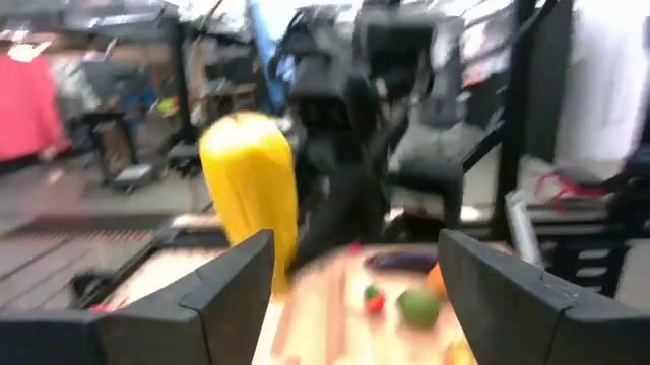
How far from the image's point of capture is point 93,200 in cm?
381.1

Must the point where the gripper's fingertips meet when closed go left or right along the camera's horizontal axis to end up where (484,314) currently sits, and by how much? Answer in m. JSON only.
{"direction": "right", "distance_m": 0.028}

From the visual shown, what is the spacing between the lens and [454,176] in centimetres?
20.1

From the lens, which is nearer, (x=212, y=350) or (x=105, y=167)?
(x=212, y=350)

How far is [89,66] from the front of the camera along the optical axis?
11.884 ft

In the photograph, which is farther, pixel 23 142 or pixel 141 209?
pixel 23 142

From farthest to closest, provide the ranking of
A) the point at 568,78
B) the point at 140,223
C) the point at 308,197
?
the point at 568,78, the point at 140,223, the point at 308,197

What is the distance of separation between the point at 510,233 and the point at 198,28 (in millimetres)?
1020

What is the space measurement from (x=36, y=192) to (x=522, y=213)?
554.8 centimetres

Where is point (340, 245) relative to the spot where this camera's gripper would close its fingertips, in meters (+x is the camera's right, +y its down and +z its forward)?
(-0.002, 0.021, 0.108)

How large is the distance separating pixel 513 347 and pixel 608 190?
811 millimetres

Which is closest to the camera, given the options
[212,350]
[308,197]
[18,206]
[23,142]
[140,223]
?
[212,350]

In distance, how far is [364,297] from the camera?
526mm

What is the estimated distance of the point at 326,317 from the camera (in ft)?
1.596

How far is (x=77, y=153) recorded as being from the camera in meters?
4.902

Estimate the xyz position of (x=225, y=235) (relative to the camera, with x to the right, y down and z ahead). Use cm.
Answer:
(-22.6, 11.1, 72.8)

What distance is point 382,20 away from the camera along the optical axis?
24.3 centimetres

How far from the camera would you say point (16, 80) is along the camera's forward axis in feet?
14.507

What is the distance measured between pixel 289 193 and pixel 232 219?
30 millimetres

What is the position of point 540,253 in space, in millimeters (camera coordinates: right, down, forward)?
(425, 136, 652)

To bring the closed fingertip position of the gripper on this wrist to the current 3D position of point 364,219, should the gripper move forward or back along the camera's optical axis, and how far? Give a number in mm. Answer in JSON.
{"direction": "forward", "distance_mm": 114}

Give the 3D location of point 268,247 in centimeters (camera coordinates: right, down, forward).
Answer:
(-1.7, 1.8, 9.5)

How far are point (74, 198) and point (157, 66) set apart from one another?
191.2 centimetres

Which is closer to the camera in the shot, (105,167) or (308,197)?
(308,197)

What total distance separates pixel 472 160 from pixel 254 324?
0.607 m

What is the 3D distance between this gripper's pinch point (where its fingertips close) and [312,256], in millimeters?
94

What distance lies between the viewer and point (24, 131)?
458.5cm
